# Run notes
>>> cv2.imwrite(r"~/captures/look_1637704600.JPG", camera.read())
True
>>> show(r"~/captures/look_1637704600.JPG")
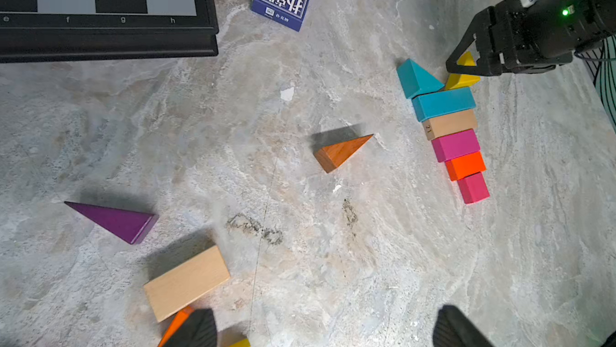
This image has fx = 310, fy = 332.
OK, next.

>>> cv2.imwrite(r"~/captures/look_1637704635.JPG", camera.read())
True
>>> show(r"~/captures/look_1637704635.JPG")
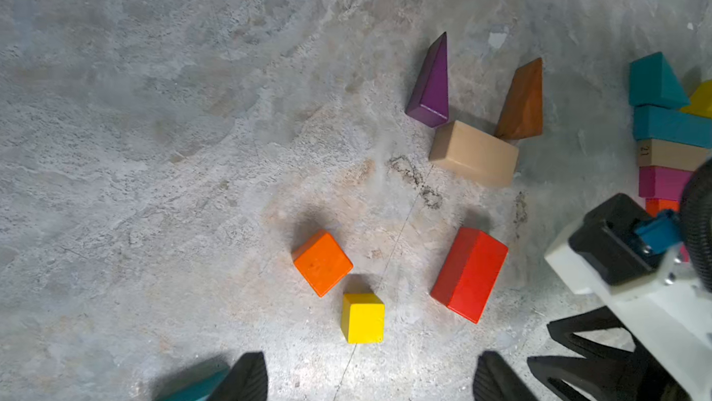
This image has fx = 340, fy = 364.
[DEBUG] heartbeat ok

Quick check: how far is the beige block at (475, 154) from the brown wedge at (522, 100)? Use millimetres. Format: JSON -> {"estimate_mm": 65}
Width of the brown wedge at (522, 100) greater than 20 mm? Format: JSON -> {"estimate": true}
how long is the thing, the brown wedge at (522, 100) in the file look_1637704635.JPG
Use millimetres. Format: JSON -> {"estimate_mm": 66}
